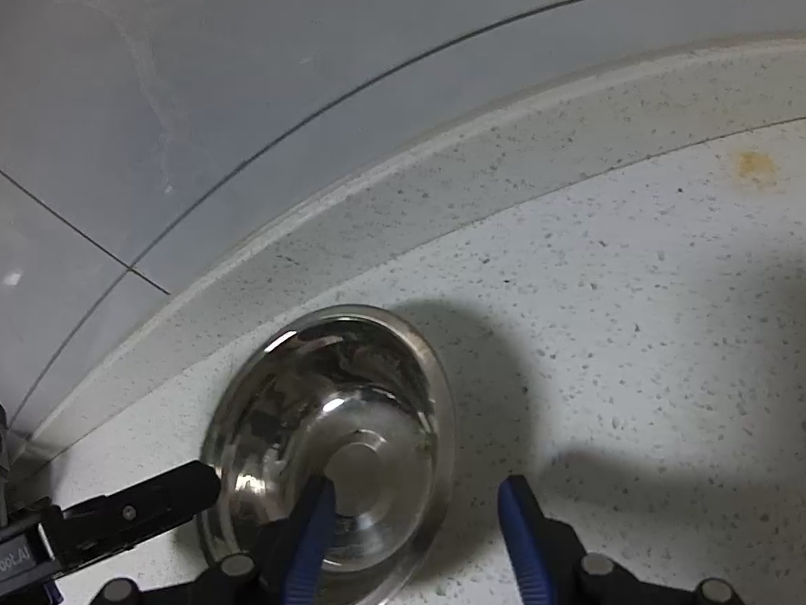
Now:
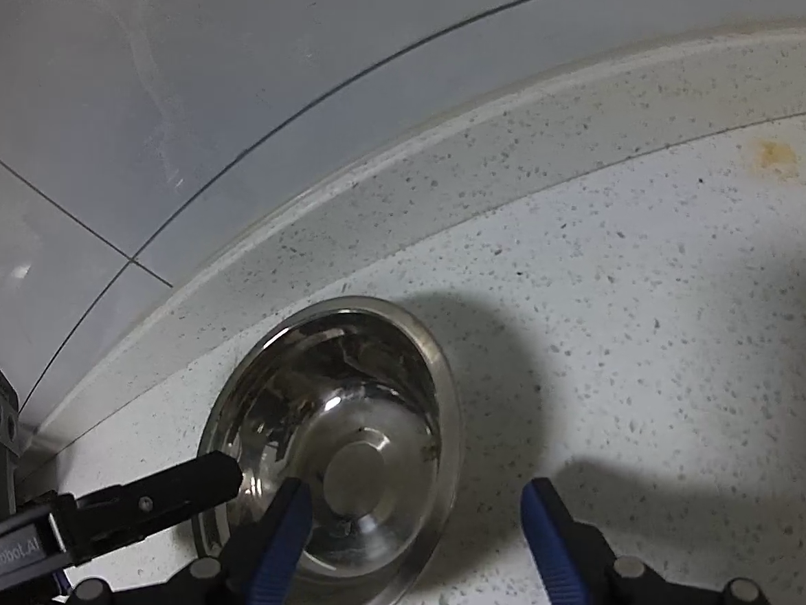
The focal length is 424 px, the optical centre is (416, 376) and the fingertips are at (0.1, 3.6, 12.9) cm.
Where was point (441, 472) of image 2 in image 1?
[437, 470]
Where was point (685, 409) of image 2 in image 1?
[664, 407]
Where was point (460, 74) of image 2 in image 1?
[452, 90]
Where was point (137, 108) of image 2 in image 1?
[139, 113]
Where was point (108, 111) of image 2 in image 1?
[108, 120]
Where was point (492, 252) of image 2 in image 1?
[480, 261]
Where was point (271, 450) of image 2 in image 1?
[272, 452]
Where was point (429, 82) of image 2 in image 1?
[422, 97]
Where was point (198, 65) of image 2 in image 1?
[200, 76]
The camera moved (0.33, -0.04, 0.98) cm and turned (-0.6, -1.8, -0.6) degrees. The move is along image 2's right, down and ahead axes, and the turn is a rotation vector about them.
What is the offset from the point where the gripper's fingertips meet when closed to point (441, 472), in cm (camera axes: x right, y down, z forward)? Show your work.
Match in image 1: (437, 470)
Lens distortion: small
With the camera's turn undone = (437, 470) rotated by (0.6, 1.8, 0.6) degrees = (449, 466)
Shift in x = 449 - 441 = 8 px, too small to triangulate
Depth ≈ 11.4 cm
Right of the camera = (x - centre x) * depth / focal length = (441 - 416) * 11.4 / 424 = 0.7 cm
Down from the camera = (y - centre y) * depth / focal length = (472 - 376) * 11.4 / 424 = 2.6 cm
Offset = (right, down, depth) - fingertips = (0.7, 2.6, 11.4) - (0.1, 3.6, 12.9) = (0.6, -1.0, -1.5) cm
Would the fingertips close on that exact spot? maybe
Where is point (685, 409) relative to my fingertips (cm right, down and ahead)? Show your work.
Match in image 1: (664, 407)
Lens distortion: too large to triangulate
Depth ≈ 11.9 cm
Right of the camera ≈ 8.9 cm
Down from the camera ≈ 1.1 cm
Offset = (right, down, depth) - fingertips = (8.9, 1.1, 11.9) - (0.1, 3.6, 12.9) = (8.8, -2.5, -1.0) cm
Would the fingertips close on that exact spot? no
